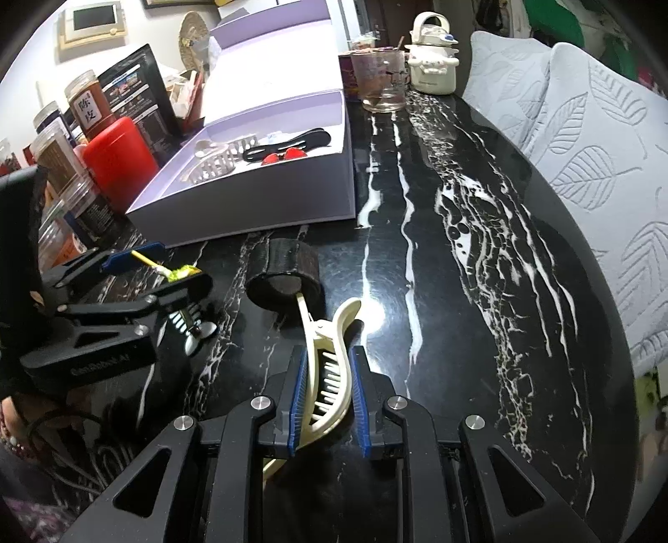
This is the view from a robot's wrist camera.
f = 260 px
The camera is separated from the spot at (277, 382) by 90 millimeters.
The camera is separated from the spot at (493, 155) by 230 millimeters.
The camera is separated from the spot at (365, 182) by 227 millimeters.
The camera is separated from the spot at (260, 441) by 62 millimeters.
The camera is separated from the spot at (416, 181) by 217 millimeters.
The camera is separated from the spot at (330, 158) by 158 millimeters.
